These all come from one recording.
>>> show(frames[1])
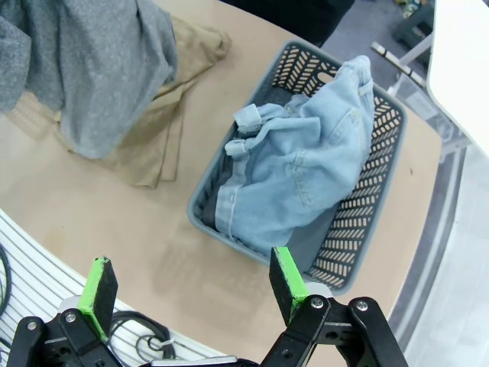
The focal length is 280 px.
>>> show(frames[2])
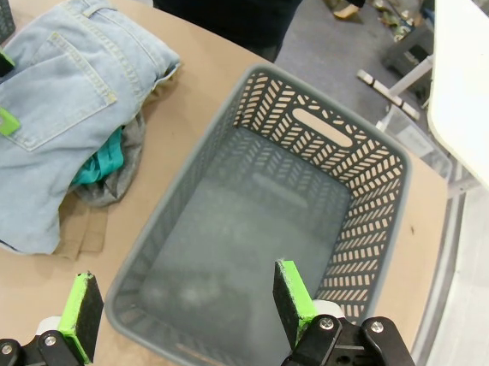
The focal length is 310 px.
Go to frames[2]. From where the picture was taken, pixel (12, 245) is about 266 millimeters away.
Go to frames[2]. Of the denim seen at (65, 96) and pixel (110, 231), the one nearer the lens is the denim seen at (65, 96).
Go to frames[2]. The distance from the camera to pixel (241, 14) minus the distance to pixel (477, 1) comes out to -1373 millimeters.
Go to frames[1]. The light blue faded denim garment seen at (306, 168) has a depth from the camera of 330 millimeters.
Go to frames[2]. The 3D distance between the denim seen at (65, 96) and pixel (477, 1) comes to 3294 millimeters.
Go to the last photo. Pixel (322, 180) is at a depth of 436 millimeters.
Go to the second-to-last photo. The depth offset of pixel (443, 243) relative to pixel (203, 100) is 987 millimeters.
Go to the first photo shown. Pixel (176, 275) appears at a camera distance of 409 millimeters.
